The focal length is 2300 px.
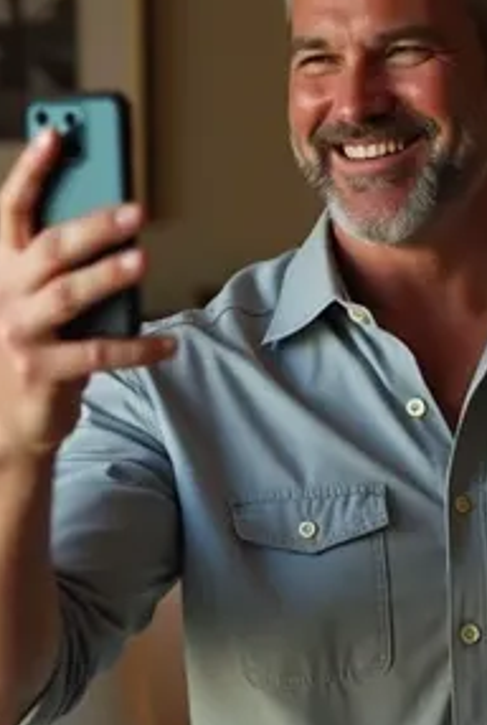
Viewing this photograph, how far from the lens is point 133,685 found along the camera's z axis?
3139 millimetres

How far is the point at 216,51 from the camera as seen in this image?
3.73 meters

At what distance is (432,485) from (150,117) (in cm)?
230

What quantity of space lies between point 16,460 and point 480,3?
0.51 meters

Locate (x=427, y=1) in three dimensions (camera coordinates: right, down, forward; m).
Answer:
(0.12, -0.23, 1.49)

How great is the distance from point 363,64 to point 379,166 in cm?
7

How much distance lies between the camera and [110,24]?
363 cm

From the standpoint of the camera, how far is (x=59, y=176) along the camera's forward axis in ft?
4.00

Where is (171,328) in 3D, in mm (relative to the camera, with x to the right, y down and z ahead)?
(-48, -23, 1524)

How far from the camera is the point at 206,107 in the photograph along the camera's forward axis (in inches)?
147

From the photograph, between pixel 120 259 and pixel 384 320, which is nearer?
pixel 120 259

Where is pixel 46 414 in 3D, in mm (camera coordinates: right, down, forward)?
(-100, 27, 1180)

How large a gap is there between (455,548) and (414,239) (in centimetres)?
21

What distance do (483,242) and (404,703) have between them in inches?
13.2

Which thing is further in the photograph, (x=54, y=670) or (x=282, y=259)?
(x=282, y=259)

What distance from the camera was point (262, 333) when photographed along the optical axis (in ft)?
5.00

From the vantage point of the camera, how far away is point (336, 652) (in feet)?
4.59

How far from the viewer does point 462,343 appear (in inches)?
60.3

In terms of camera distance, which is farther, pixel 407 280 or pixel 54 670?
pixel 407 280

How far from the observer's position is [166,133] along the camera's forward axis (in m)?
3.70

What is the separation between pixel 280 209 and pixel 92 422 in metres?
2.31
